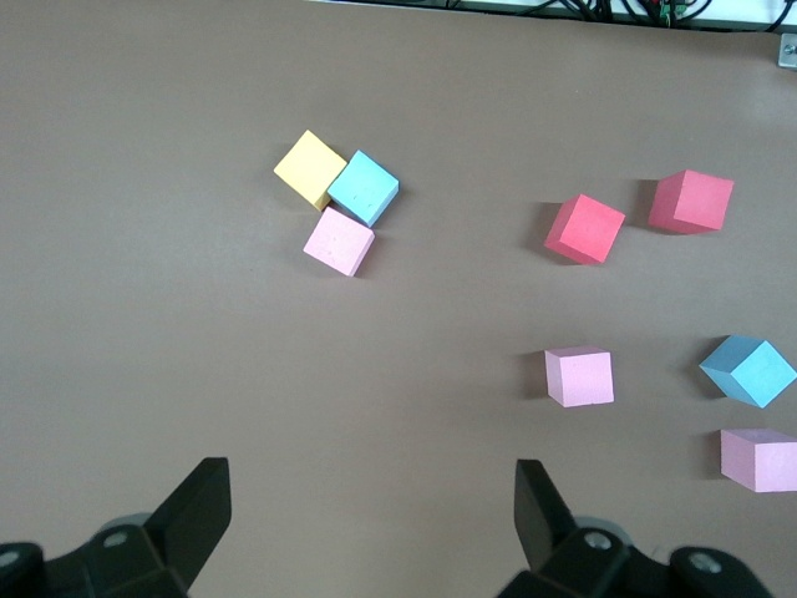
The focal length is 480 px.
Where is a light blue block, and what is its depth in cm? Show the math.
Location: (364, 189)
Edges: (342, 172), (386, 206)
Apparent size = √((386 − 342)² + (206 − 172)²) = 56 px
Real size ≈ 6.5 cm
Depth = focal length × real size ÷ apparent size = 480 × 6.5 ÷ 56 = 55.7 cm
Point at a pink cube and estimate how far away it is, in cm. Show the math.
Location: (690, 204)
Edges: (683, 232), (698, 172)
Apparent size = √((698 − 683)² + (232 − 172)²) = 62 px
Real size ≈ 7.3 cm
Depth = focal length × real size ÷ apparent size = 480 × 7.3 ÷ 62 = 56.5 cm
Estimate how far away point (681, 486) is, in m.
0.643
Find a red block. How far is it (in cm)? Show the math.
Location: (582, 236)
Edges: (571, 258), (597, 202)
Apparent size = √((597 − 571)² + (258 − 202)²) = 62 px
Real size ≈ 7.1 cm
Depth = focal length × real size ÷ apparent size = 480 × 7.1 ÷ 62 = 55.0 cm
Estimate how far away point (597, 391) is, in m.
0.569
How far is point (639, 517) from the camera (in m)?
0.644
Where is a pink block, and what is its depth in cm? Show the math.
Location: (339, 243)
Edges: (315, 229), (363, 255)
Apparent size = √((363 − 315)² + (255 − 229)²) = 55 px
Real size ≈ 6.3 cm
Depth = focal length × real size ÷ apparent size = 480 × 6.3 ÷ 55 = 55.0 cm
